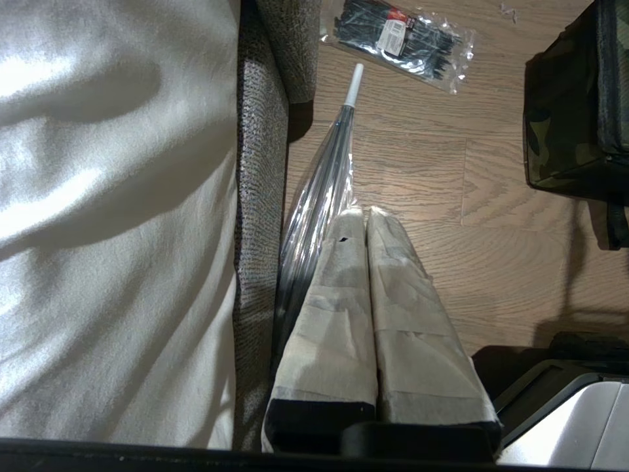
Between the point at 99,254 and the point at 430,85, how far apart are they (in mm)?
617

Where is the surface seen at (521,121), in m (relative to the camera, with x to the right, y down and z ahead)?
(0.319, -0.176, 0.643)

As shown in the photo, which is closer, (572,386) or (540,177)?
(572,386)

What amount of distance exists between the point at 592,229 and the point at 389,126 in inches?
13.72

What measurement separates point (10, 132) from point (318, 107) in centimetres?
58.5

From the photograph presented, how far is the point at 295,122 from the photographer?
658 mm

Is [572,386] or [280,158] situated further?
[280,158]

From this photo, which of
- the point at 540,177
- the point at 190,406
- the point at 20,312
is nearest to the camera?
the point at 20,312

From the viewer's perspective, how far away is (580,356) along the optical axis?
0.533m

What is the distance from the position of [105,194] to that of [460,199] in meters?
0.586

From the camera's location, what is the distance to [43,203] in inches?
4.47

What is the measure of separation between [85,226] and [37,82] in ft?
0.139

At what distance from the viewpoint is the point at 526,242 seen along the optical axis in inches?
25.02

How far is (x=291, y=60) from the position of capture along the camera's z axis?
15.51 inches

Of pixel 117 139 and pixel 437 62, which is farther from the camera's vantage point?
pixel 437 62

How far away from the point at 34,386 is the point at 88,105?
3.21 inches

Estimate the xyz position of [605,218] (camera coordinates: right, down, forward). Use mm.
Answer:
(445, -27, 631)

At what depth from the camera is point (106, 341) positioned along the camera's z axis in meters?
0.142

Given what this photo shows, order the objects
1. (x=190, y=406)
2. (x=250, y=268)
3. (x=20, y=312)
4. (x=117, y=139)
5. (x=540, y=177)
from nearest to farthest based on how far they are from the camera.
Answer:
(x=20, y=312)
(x=117, y=139)
(x=190, y=406)
(x=250, y=268)
(x=540, y=177)

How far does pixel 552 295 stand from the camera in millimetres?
630

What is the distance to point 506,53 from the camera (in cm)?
64.6

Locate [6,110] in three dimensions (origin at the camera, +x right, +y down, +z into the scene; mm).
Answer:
(-75, -31, 104)

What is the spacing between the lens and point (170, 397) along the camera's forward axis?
8.16 inches
